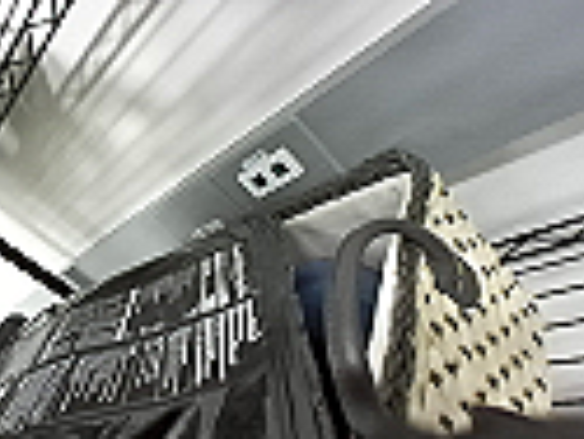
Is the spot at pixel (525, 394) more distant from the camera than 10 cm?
yes

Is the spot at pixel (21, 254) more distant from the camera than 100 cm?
no

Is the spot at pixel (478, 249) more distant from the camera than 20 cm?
yes

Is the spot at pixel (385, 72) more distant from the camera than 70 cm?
no

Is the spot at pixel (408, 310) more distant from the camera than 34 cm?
no

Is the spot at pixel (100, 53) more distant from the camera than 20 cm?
yes

